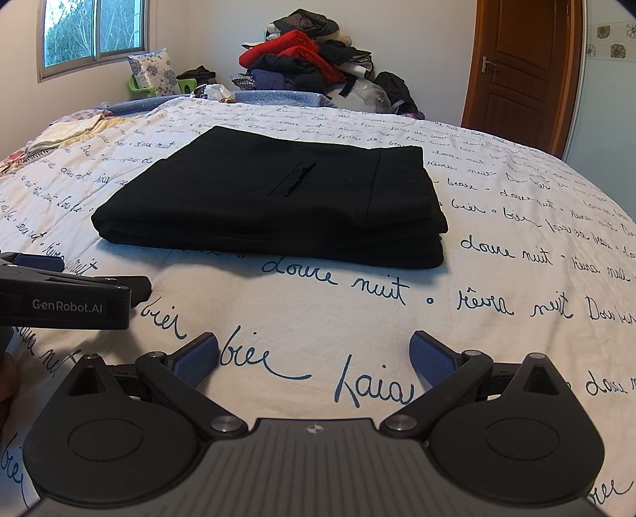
Between the spot at (391,82) and the spot at (394,245), the one lying at greater depth is the spot at (391,82).
Taking depth into account, the spot at (223,217) and the spot at (379,238) are 100mm apart.
The distance of the pants at pixel (278,203) from the spot at (394,245) is about 78mm.
Straight-line distance, the spot at (391,82) to the spot at (554,289): 2177mm.
